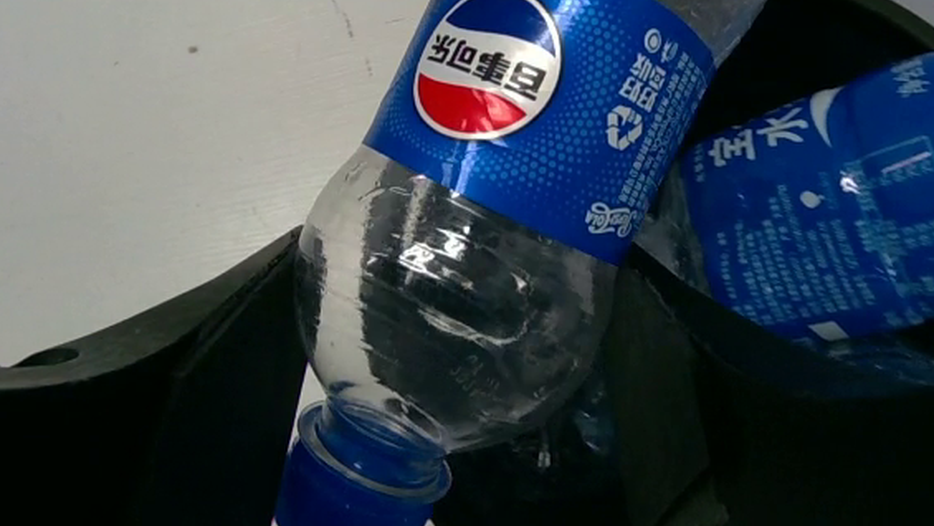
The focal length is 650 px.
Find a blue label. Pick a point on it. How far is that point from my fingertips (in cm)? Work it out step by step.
Where the fingertips would meet: at (459, 242), depth ≈ 14.9 cm
Blue label: at (543, 98), depth ≈ 10.9 cm
Ahead = object depth - fingertip depth = 10.9 - 14.9 = -4.0 cm
Right of the fingertips ≈ 1.6 cm
Down from the fingertips ≈ -2.9 cm
Straight-line distance = √(ahead² + right² + down²) = √((-4.0)² + 1.6² + (-2.9)²) = 5.2 cm
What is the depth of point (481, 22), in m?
0.11
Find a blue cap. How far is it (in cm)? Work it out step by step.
Location: (362, 490)
Edges: (284, 469), (430, 512)
Size in pixels = √((430 - 284)² + (512 - 469)²) = 152 px
Actual size ≈ 2.7 cm
Depth = focal length · actual size / size in pixels = 650 · 2.7 / 152 = 11.5 cm
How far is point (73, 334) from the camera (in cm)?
40.9
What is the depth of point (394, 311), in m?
0.11
